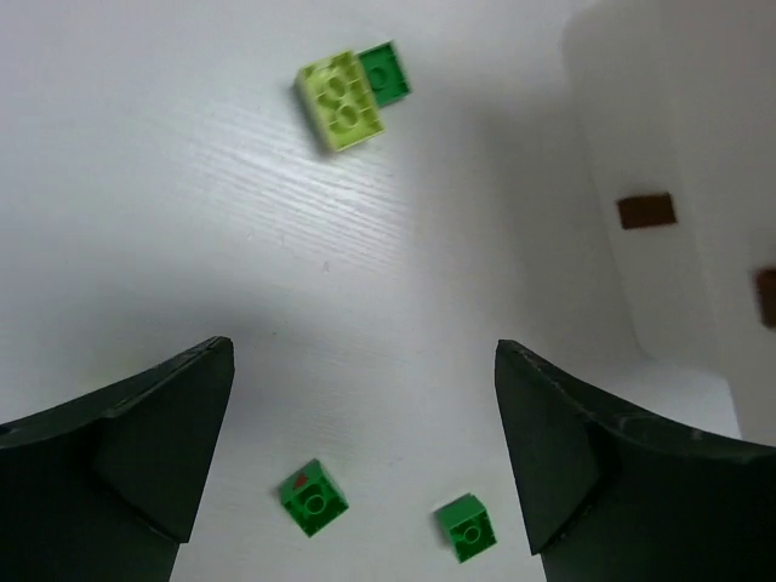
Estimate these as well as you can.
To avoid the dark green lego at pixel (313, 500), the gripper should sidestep right.
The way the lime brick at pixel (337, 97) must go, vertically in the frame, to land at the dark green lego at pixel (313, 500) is down.
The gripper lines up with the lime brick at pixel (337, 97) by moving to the left.
